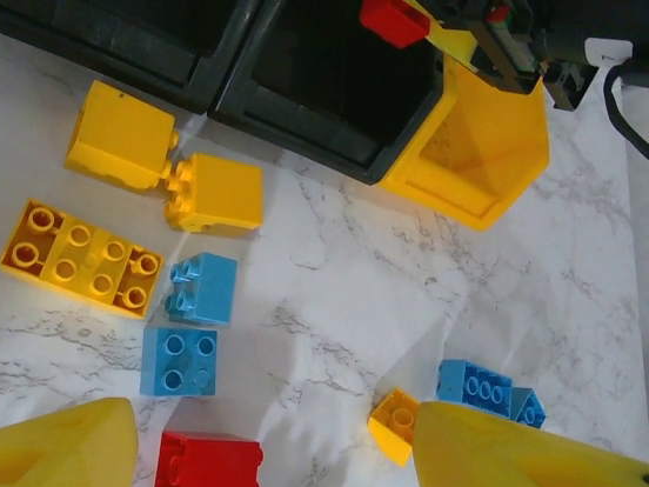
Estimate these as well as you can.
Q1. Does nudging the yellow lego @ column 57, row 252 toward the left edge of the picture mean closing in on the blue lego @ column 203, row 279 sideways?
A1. no

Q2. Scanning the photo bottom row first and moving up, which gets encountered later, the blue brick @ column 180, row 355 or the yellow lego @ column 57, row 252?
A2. the yellow lego

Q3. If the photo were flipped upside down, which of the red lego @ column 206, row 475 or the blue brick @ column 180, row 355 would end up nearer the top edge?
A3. the red lego

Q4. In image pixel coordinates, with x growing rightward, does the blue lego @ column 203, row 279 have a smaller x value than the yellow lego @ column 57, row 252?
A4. no

